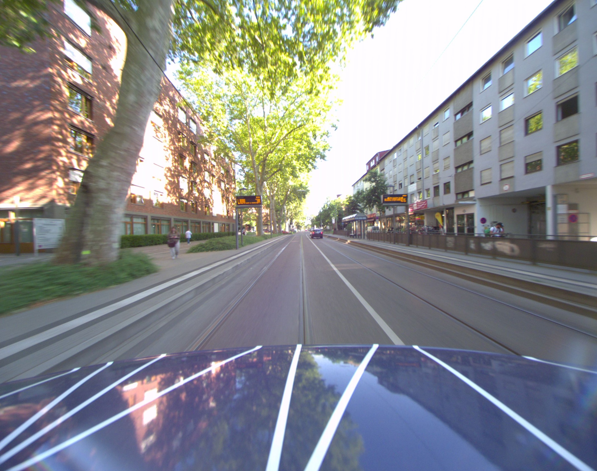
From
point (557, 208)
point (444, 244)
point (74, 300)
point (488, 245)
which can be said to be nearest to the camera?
point (74, 300)

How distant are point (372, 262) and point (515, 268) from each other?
5.05 m

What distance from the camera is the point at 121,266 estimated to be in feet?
18.9

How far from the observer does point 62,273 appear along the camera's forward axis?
17.3 feet

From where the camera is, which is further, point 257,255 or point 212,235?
point 212,235

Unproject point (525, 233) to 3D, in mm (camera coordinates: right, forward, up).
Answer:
(20935, 20806, 188)

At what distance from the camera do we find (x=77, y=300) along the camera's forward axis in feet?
15.0

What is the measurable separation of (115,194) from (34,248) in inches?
646

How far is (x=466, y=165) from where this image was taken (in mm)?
22283

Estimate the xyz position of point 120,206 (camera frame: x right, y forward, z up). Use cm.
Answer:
(-460, 582, 74)

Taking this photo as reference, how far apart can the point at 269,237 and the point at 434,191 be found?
22218 millimetres

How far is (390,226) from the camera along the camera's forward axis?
42275 millimetres

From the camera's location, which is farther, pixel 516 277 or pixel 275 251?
pixel 275 251

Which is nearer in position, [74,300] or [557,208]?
[74,300]

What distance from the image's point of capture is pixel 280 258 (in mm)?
12954

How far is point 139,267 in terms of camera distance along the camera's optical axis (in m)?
6.22

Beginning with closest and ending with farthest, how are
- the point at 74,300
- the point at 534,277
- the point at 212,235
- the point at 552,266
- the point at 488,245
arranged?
1. the point at 74,300
2. the point at 534,277
3. the point at 552,266
4. the point at 488,245
5. the point at 212,235

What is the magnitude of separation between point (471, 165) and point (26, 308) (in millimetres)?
28942

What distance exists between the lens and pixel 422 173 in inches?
1190

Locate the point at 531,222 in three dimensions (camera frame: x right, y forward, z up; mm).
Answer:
(21353, 20684, 1177)

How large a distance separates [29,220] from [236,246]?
14024 mm

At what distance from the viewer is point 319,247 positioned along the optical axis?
773 inches

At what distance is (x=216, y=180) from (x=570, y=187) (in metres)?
45.5
